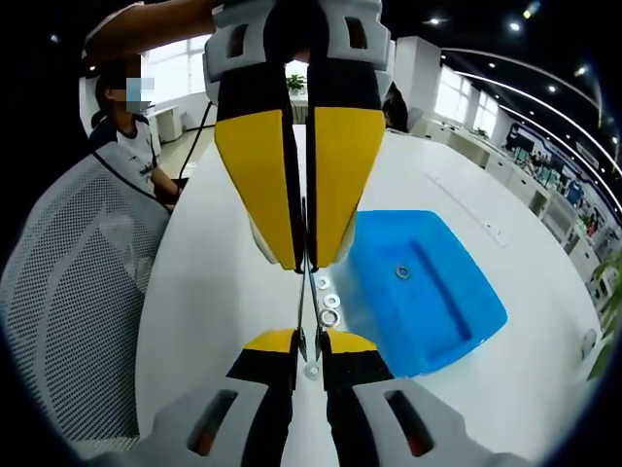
Q1. How much is the distance from the container at (458,322) to pixel (421,307)? Answer in cm.
A1. 5.2

Q2. Tell me the distance from the viewpoint to the container at (458,322). Answer in cm.
A2. 17.0

Q3. Pick the nearer of pixel (226,272) and pixel (206,377).
A3. pixel (206,377)

Q4. I'd like the distance from the camera to pixel (443,119). Answer in cm.
A4. 342.7

Q5. Which object, pixel (421,307) or pixel (224,348), has more distance to the camera?
A5. pixel (421,307)

Q6. Which one is less deep in the scene, pixel (206,197) or the tabletop at (214,293)?
A6. tabletop at (214,293)

Q7. Work out how far pixel (327,247) is from the camera's viewpoint. Answer in cm.
A7. 5.7

